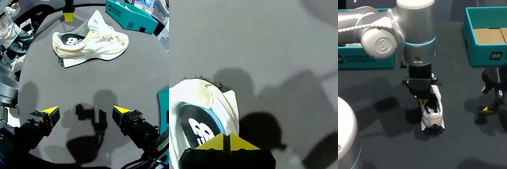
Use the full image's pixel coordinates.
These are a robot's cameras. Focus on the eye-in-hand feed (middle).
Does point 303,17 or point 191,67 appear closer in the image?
point 191,67

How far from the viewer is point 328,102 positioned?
0.258m

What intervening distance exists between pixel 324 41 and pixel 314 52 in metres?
0.037

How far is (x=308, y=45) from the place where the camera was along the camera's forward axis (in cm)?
27.0

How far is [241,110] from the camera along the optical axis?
0.797 feet

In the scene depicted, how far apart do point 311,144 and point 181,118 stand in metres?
0.213

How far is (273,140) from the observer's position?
0.240 meters

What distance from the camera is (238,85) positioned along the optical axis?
9.78 inches

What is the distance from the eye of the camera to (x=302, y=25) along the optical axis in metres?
0.276

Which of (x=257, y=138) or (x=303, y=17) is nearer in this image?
(x=257, y=138)

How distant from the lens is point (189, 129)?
6.40 inches

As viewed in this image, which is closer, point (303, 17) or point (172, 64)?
point (172, 64)

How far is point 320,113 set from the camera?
0.833 ft

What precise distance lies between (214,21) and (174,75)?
12.1 centimetres

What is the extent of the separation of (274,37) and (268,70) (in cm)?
6.2

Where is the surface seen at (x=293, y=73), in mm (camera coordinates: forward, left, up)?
(260, -69, 18)

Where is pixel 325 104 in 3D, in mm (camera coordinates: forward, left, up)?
(257, -130, -36)

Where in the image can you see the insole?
(197, 129)
